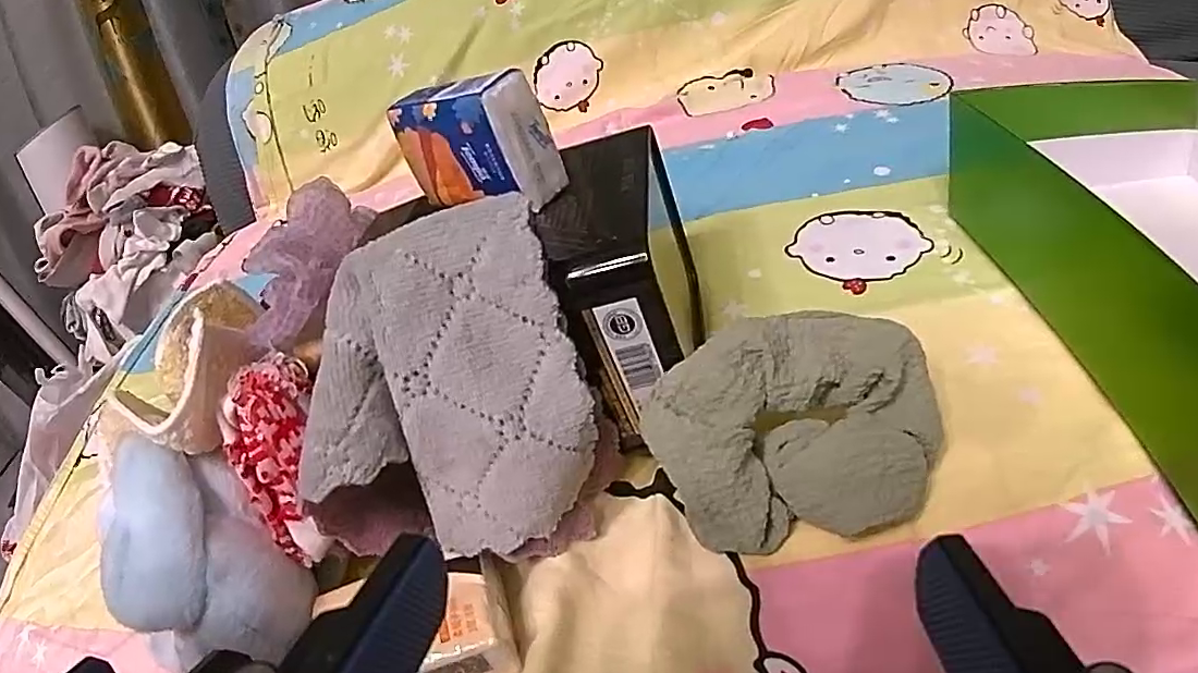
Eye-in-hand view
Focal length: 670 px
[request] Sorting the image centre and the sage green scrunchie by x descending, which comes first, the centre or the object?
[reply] the object
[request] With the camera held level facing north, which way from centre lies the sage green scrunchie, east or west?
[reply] east
